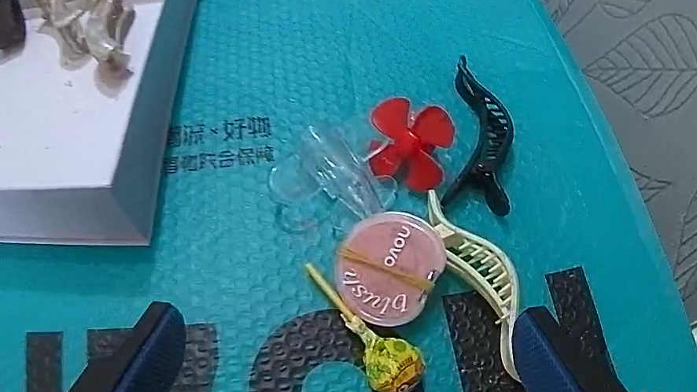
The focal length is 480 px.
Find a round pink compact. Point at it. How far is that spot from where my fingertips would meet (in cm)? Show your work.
Where the fingertips would meet: pixel (342, 302), depth: about 13.1 cm
Round pink compact: pixel (392, 260), depth: about 22.6 cm
Forward = object depth - fingertip depth = 22.6 - 13.1 = 9.5 cm
Right of the fingertips: about 2.4 cm
Down from the fingertips: about 0.5 cm
Distance = sqrt(forward^2 + right^2 + down^2) = sqrt(9.5^2 + 2.4^2 + 0.5^2) = 9.8 cm
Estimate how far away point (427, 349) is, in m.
0.225
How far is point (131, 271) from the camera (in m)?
0.235
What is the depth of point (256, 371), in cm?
21.4
